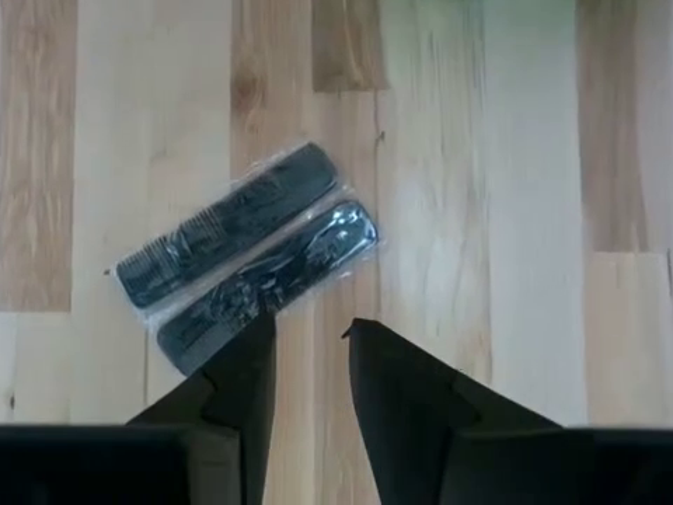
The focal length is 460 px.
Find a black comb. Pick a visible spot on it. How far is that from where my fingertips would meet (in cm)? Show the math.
Where the fingertips would meet: pixel (314, 331), depth ~ 10.9 cm
Black comb: pixel (227, 229), depth ~ 23.9 cm
Ahead = object depth - fingertip depth = 23.9 - 10.9 = 13.0 cm
Right of the fingertips ~ -3.3 cm
Down from the fingertips ~ -3.2 cm
Total distance = sqrt(ahead**2 + right**2 + down**2) = sqrt(13.0**2 + (-3.3)**2 + (-3.2)**2) = 13.8 cm
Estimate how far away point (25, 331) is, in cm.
24.8
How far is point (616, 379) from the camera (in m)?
0.218
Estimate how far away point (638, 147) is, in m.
0.221
